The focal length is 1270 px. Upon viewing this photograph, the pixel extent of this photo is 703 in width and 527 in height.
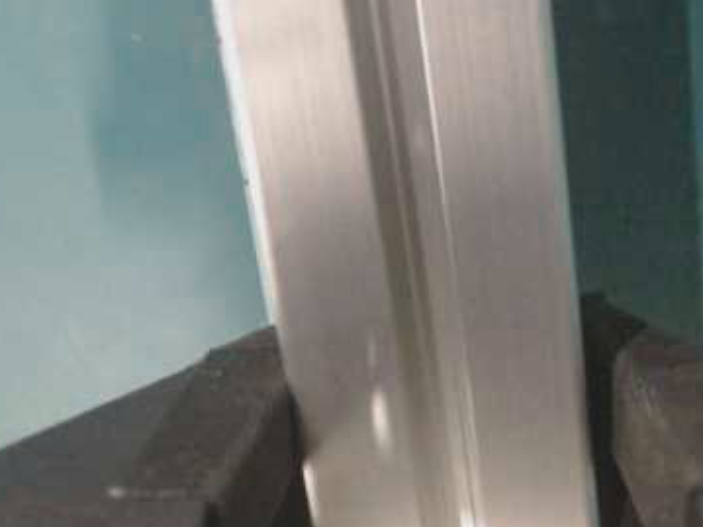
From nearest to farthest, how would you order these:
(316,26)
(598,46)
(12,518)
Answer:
(12,518) < (316,26) < (598,46)

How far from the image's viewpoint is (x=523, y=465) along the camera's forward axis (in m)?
0.124

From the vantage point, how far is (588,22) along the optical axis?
0.521ft

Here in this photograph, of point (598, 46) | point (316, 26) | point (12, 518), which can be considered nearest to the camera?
point (12, 518)

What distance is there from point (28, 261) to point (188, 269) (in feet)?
0.073

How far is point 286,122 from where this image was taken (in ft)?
0.383

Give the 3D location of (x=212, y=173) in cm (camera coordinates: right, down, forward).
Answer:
(-1.9, -1.2, 17.2)

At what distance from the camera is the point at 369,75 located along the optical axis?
11.6 centimetres

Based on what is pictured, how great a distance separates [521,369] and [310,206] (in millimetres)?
25

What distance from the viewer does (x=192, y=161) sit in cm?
17.1

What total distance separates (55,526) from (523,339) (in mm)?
51

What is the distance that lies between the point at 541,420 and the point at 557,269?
1.5 centimetres

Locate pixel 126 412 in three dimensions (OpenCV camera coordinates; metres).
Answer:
(-0.019, 0.013, 0.110)

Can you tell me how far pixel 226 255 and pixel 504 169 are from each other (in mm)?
67

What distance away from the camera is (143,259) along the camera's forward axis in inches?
6.93

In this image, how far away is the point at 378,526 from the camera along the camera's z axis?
12.6cm

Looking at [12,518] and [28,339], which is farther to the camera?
[28,339]

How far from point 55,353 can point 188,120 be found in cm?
4.0

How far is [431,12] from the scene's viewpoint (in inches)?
4.50

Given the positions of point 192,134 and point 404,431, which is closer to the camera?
point 404,431

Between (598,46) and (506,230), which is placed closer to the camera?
(506,230)

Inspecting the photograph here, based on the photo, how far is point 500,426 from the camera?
0.404 ft

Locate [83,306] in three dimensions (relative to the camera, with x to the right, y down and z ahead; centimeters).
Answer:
(-3.7, 0.6, 17.9)
